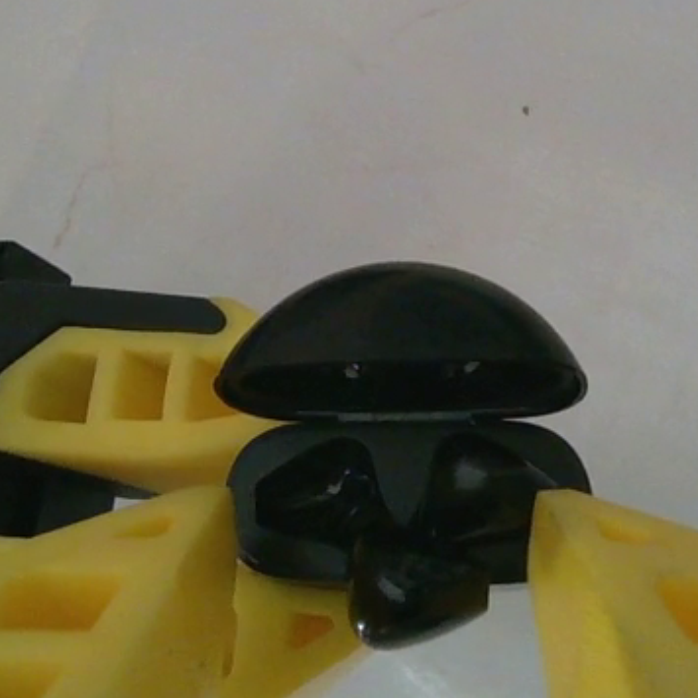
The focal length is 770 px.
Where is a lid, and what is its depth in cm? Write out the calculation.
Location: (384, 339)
Opposite edges: (242, 342), (563, 342)
Apparent size = 563 - 242 = 321 px
Physical size ≈ 4.0 cm
Distance = focal length · physical size / apparent size = 770 · 4.0 / 321 = 9.6 cm
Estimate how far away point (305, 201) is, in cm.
34.8
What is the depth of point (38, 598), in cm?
7.1
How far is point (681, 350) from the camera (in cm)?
24.9
